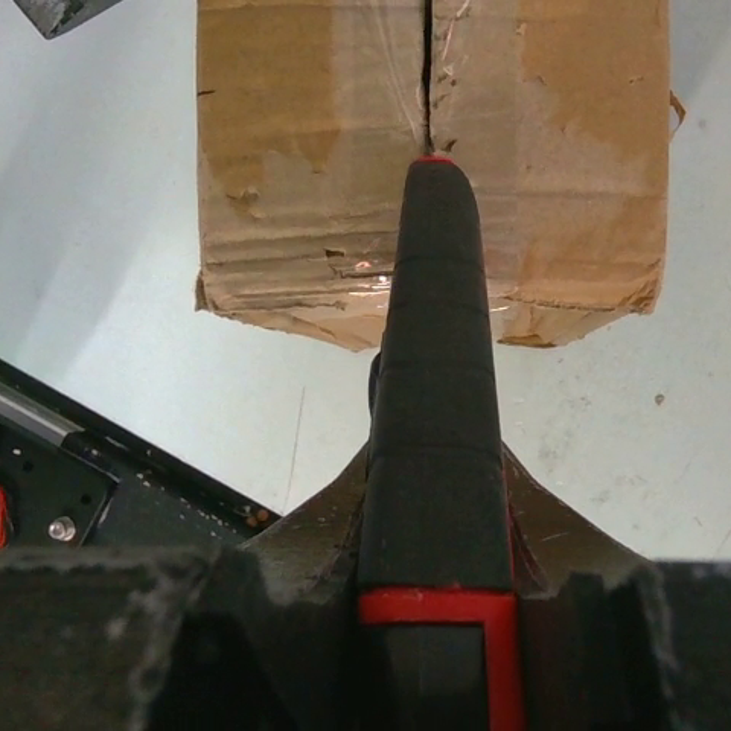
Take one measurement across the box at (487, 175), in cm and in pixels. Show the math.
Real size ≈ 13.1 cm
Endpoints: (200, 175), (666, 175)
Size in the image = 666 − 200 = 466 px
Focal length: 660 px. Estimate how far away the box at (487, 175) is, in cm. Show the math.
Depth = focal length × real size / size in the image = 660 × 13.1 / 466 = 18.6 cm
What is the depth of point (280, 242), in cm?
18.3
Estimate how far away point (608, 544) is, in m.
0.085
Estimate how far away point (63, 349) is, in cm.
39.5
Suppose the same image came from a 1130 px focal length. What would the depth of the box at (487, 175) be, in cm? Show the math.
Depth = focal length × real size / size in the image = 1130 × 13.1 / 466 = 31.8 cm
